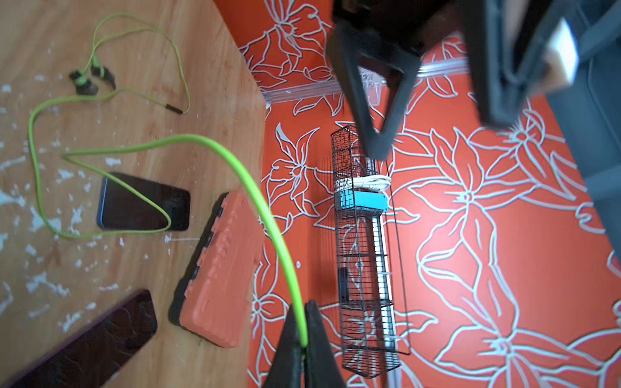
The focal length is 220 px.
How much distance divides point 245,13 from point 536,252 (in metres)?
1.010

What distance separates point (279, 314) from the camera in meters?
0.667

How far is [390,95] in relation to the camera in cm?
14.6

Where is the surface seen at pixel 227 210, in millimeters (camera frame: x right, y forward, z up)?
(-168, 475, -44)

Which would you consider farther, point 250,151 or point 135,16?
point 250,151

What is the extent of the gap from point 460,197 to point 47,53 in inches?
34.41

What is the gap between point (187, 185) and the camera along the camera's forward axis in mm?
423

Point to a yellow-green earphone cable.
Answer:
[215, 147]

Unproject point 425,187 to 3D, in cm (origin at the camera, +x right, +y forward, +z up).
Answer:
(38.2, 68.0, 0.6)

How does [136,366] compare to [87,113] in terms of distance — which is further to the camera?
[136,366]

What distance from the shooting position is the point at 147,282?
1.077 ft

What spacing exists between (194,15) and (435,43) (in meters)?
0.544

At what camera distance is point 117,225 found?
0.946 feet

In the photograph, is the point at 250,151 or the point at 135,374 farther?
the point at 250,151

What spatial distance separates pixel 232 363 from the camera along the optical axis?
20.58 inches

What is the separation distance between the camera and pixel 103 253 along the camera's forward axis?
10.80 inches

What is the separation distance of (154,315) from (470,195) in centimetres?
81.1

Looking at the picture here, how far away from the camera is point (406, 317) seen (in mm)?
593
